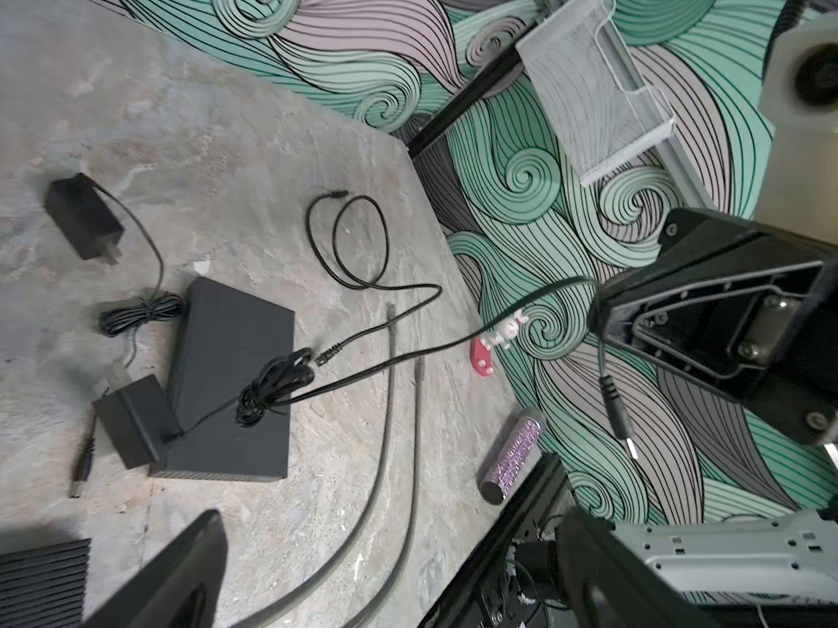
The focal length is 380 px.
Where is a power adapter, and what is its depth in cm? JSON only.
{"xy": [87, 223], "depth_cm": 29.2}
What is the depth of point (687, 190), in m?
0.625
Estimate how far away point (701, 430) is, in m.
0.659
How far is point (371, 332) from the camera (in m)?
0.528
